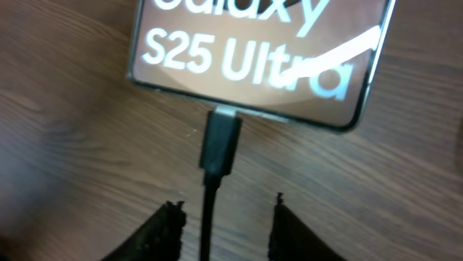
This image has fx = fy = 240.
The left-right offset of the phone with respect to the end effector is 1.3 cm to the right.
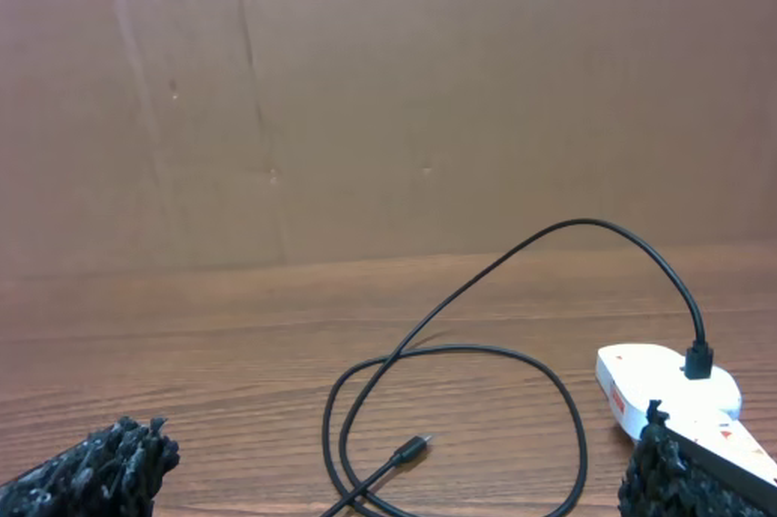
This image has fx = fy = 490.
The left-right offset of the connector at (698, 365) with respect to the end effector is 17.6 cm to the right.
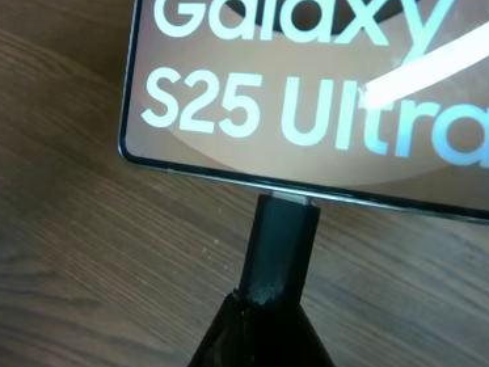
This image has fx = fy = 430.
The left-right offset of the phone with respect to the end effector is 1.2 cm to the right.
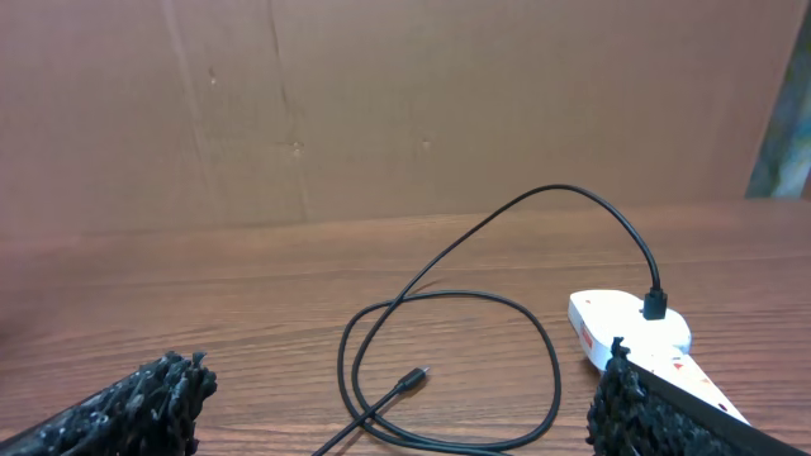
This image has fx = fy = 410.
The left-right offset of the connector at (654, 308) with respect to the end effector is 17.5 cm to the right.
